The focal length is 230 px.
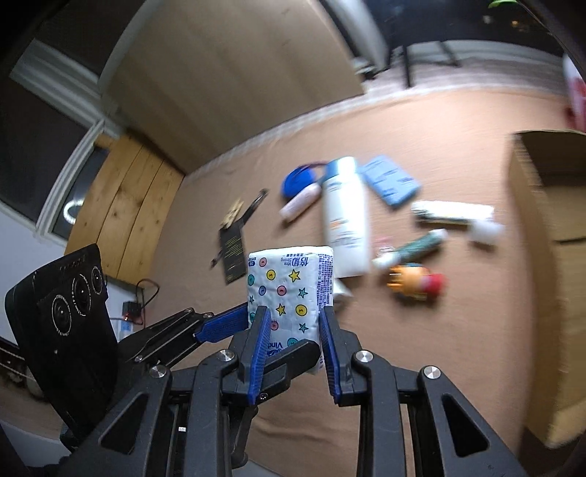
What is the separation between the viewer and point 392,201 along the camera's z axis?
22.2 cm

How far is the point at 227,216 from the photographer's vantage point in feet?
1.169

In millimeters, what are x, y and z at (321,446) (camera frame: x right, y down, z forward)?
(29, 197, 171)

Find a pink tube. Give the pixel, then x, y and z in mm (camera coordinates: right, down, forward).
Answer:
(299, 206), at (7, -63, 285)

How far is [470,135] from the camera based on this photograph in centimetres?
18.9

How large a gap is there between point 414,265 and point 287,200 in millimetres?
202

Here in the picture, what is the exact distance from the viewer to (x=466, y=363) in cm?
13.3

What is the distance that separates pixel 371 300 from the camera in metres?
0.206

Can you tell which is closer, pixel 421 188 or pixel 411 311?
pixel 411 311

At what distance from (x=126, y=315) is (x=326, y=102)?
2.233ft

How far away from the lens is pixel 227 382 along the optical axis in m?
0.072

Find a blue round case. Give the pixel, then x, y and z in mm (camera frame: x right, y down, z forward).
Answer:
[299, 178], at (8, -107, 302)

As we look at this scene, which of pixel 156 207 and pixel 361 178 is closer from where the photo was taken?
pixel 361 178

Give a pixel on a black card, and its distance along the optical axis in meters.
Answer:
[233, 257], 0.334 meters

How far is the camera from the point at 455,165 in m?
0.193

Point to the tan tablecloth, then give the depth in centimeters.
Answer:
(439, 128), 21.7 centimeters

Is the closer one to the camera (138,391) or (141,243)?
(138,391)

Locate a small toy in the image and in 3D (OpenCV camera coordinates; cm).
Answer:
(416,281), at (10.5, 2.2, 17.4)

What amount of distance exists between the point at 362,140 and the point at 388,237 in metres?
0.158

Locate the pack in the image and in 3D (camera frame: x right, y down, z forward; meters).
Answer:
[289,290], at (-0.002, 0.021, 0.137)

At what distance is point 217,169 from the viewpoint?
50.1cm

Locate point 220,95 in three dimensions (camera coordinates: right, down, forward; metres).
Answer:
(-0.154, -0.336, 0.372)
